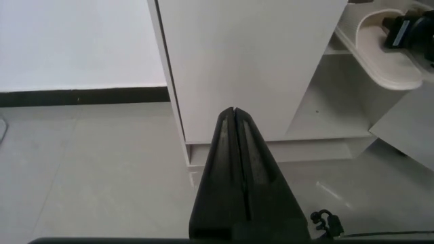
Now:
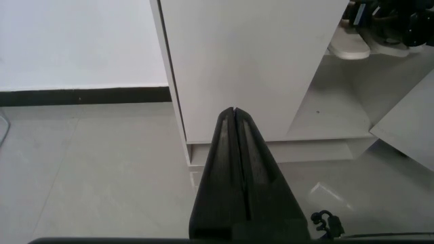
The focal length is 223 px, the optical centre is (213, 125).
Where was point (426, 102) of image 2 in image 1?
[425, 102]
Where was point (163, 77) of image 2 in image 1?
[162, 78]
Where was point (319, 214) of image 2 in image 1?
[319, 213]
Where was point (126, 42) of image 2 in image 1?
[124, 42]
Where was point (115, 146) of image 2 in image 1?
[114, 147]
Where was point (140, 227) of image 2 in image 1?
[139, 228]
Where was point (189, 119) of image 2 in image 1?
[188, 120]
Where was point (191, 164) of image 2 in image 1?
[190, 164]
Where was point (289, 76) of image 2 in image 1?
[288, 76]
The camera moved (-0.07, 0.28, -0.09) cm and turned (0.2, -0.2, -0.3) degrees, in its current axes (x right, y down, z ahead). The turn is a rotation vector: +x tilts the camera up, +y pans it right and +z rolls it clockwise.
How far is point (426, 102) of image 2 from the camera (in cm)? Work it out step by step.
Match in image 1: (425, 102)
Lens distortion: too large to triangulate
Estimated depth ≈ 46.1 cm
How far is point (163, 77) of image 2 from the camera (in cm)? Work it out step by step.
Match in image 1: (162, 78)
Lens distortion: small
Without the rotation = (162, 78) rotated by (-0.2, 0.2, 0.3) degrees = (163, 79)
Disparity in y = 79 − 77 = 2 px, too small to triangulate
Estimated depth ≈ 76.7 cm
